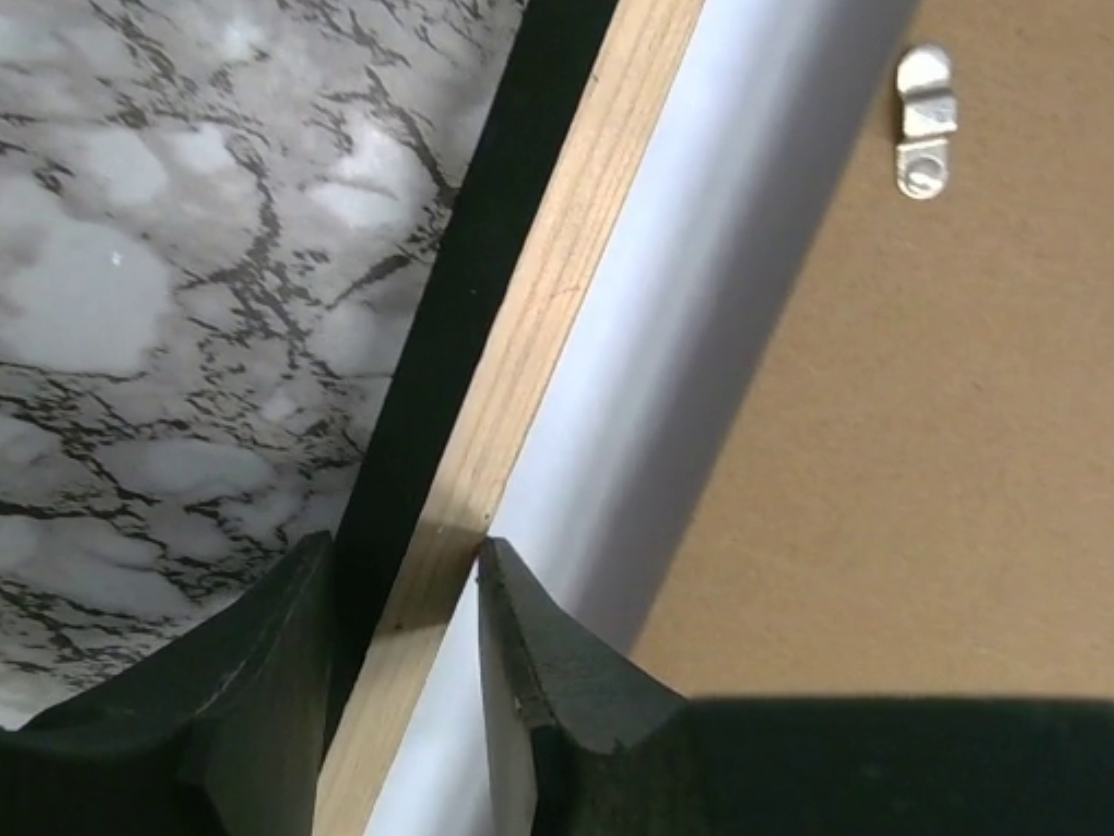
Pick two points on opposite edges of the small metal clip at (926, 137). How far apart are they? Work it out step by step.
True span ~ 2.9 cm
Opposite edges: (926, 44), (926, 199)
Span in the image = 199 - 44 = 155 px
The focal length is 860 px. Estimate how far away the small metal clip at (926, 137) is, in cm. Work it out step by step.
Depth = focal length * true span / span in the image = 860 * 2.9 / 155 = 16.1 cm
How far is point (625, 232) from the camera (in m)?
0.15
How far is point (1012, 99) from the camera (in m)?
0.17
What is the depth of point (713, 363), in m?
0.17
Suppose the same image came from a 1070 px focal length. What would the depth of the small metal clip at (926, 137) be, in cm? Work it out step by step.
Depth = focal length * true span / span in the image = 1070 * 2.9 / 155 = 20.0 cm
